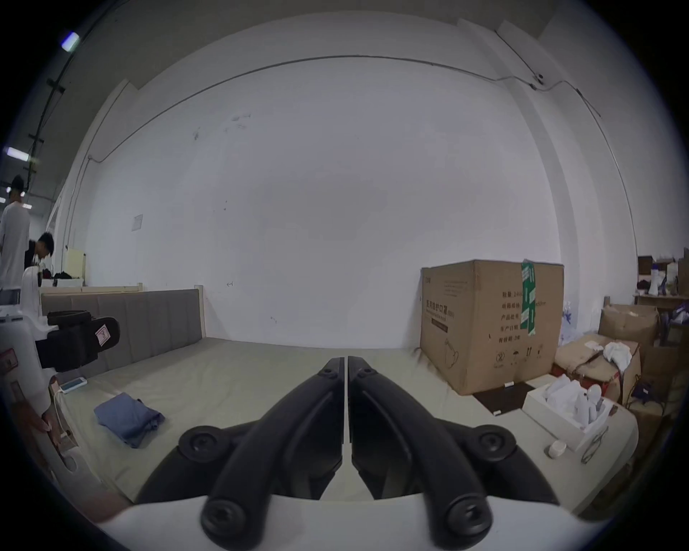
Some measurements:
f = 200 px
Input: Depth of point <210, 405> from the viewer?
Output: About 19.2 inches.
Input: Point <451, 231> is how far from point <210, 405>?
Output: About 59.9 inches.
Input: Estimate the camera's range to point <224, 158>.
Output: About 51.2 inches.
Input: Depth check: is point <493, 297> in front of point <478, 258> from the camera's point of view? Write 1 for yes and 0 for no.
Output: 1
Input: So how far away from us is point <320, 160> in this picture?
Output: About 49.4 inches.
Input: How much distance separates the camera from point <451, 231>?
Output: About 46.8 inches.
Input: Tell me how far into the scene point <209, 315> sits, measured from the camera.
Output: About 50.0 inches.
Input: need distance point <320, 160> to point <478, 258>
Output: About 49.5 inches.
